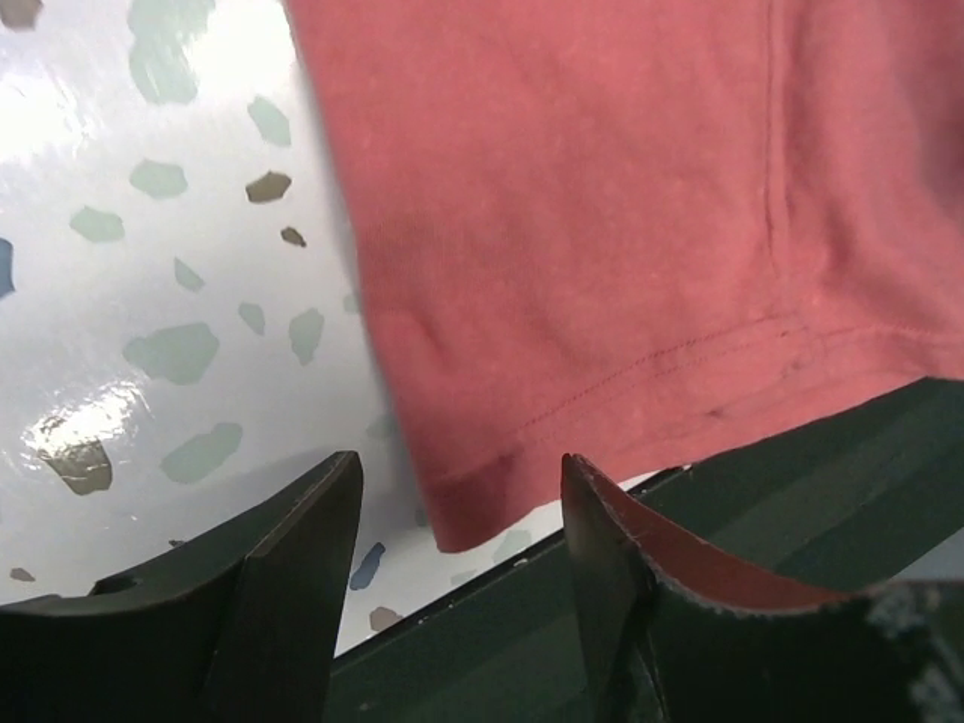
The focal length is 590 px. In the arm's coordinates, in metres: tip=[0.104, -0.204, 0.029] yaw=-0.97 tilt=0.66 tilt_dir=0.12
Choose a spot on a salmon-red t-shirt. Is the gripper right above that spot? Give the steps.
Salmon-red t-shirt: at (660, 226)
Going straight down, the gripper lands at: (437, 435)
Gap right in the picture ≈ 0.071 m
Gap up in the picture ≈ 0.058 m
Picture right, in the arm's axes = (cos(yaw), sin(yaw)) = (cos(-0.97), sin(-0.97)) = (0.565, -0.825)
Picture up, in the arm's axes = (-sin(yaw), cos(yaw)) = (0.825, 0.565)
Move = gap right × picture right + gap up × picture up = 0.071 × (0.565, -0.825) + 0.058 × (0.825, 0.565) = (0.088, -0.026) m
New position = tip + move = (0.104, -0.204) + (0.088, -0.026) = (0.192, -0.230) m
Distance to move = √(0.088² + (-0.026)²) = 0.092 m
Lined up (within 0.02 m)? 0.092 ≥ 0.02, so no
